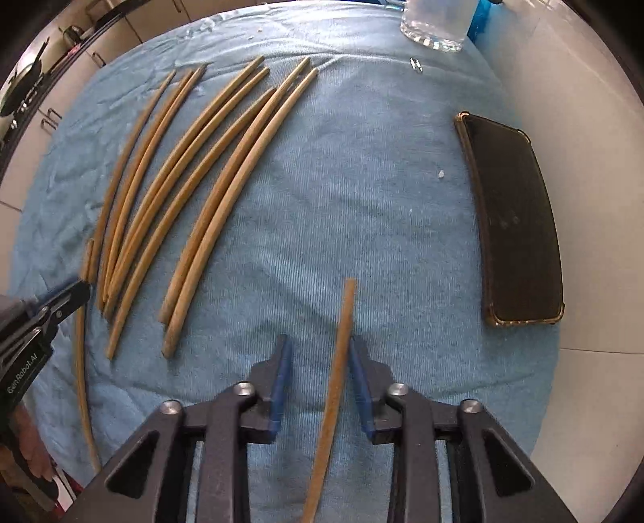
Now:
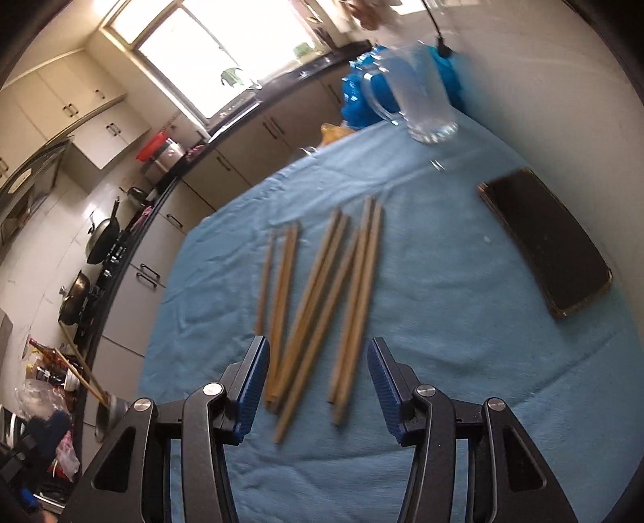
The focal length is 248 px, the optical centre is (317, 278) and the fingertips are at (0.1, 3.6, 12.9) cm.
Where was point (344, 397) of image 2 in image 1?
[179, 321]
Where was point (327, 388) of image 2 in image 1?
[161, 301]
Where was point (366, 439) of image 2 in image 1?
[198, 381]
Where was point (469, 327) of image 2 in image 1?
[371, 280]
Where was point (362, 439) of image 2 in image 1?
[194, 380]
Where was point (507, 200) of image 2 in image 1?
[485, 150]
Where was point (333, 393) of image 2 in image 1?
[166, 311]
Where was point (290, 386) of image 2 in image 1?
[123, 287]
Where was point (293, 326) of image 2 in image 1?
[143, 200]
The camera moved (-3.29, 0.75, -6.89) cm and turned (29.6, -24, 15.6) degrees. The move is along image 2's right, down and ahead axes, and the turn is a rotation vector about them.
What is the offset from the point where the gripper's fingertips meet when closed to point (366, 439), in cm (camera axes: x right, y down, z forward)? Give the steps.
Same point in image 1: (198, 381)
Lens distortion: noticeable, but triangulation still works here
With the camera's turn undone = (198, 381) rotated by (-29.6, 24, -15.6) degrees = (348, 600)
Parallax in y = 600 − 439 = 161 px
Pixels from centre = 600 − 278 = 322 px
Depth = (focal length × move down − pixels from centre × move ahead) ÷ parallax = (248 × 0.75 − 322 × (-6.89)) ÷ 161 = (186 − (-2218.58)) ÷ 161 = 2404.58 ÷ 161 = 14.9 cm
Right of the camera ≈ 3.6 cm
Down from the camera ≈ 11.7 cm
Offset = (right, down, depth) − fingertips = (3.6, 11.7, 14.9) − (0.1, 3.6, 12.9) = (3.5, 8.1, 2.0) cm
Would closing now pinch that exact spot? no
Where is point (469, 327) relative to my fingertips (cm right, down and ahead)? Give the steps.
Same point in image 1: (371, 280)
Lens distortion: too large to triangulate
Depth by eye ≈ 16.4 cm
Right of the camera ≈ 11.9 cm
Down from the camera ≈ 3.8 cm
Offset = (right, down, depth) − fingertips = (11.9, 3.8, 16.4) − (0.1, 3.6, 12.9) = (11.8, 0.2, 3.5) cm
Would closing now pinch that exact spot? no
